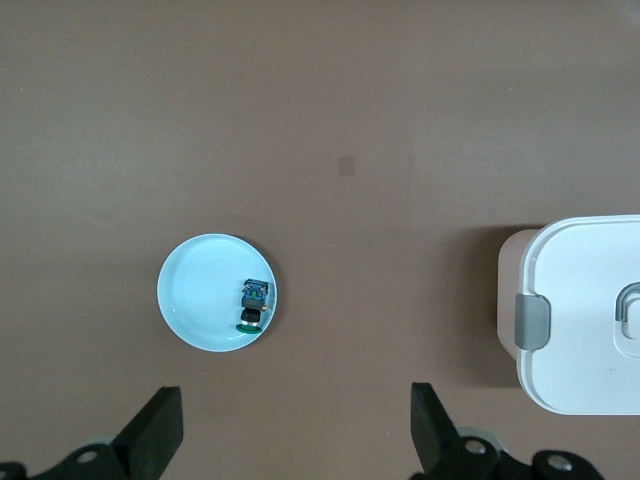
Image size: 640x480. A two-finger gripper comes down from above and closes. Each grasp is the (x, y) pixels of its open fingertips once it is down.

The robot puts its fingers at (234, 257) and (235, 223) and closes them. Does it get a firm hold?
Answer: Yes

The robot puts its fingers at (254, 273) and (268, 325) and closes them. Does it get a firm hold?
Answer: No

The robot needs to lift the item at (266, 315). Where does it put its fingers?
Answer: [[235, 313], [258, 343]]

